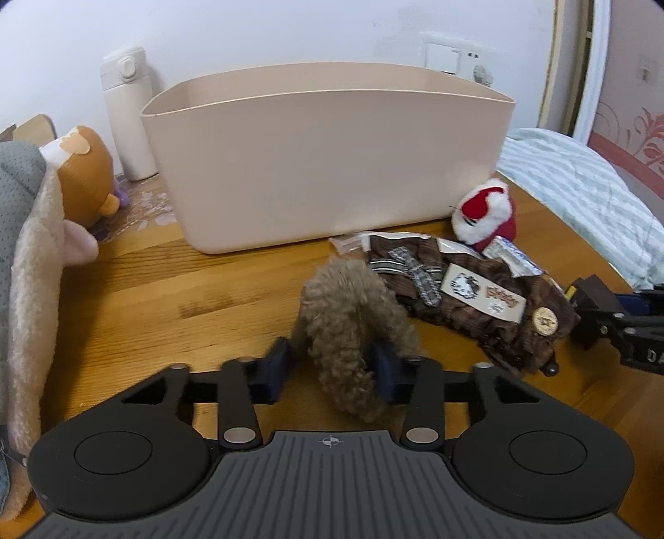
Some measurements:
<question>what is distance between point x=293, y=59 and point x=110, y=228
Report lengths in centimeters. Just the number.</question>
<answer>33.3</answer>
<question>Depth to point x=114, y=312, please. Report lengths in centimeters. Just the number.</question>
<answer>18.8</answer>
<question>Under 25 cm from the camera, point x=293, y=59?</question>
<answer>no</answer>
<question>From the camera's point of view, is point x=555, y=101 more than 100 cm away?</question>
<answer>no</answer>
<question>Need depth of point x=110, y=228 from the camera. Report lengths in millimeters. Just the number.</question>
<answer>267</answer>
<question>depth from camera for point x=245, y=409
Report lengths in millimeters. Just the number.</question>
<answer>72</answer>
